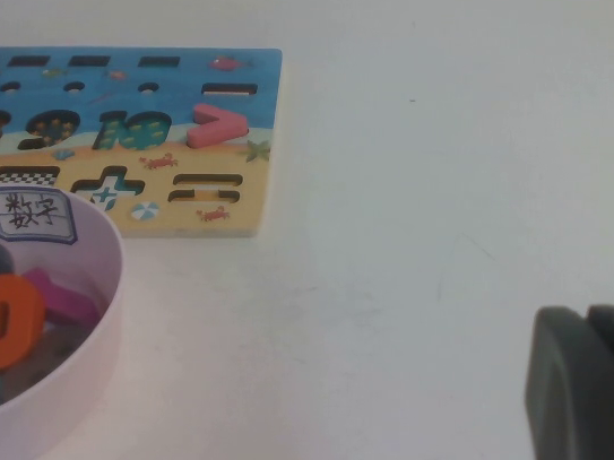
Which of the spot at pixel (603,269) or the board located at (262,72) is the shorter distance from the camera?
the spot at pixel (603,269)
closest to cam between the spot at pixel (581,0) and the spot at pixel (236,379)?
It's the spot at pixel (236,379).
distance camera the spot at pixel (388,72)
It's 447 millimeters away.
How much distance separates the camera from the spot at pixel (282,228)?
339 millimeters or so.
